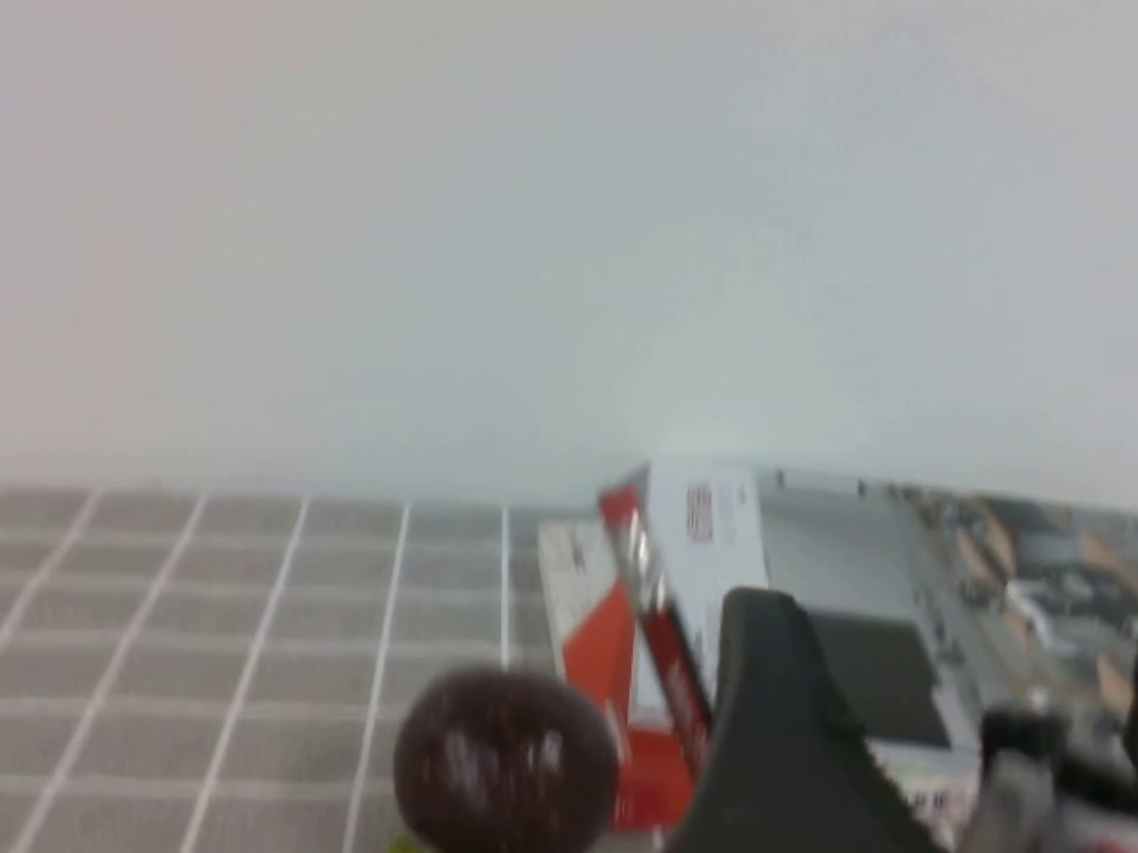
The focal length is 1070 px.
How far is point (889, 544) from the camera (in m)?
0.481
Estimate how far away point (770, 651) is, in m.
0.096
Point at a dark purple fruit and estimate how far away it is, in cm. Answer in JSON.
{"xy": [504, 754], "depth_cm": 29.6}
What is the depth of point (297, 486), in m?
0.547
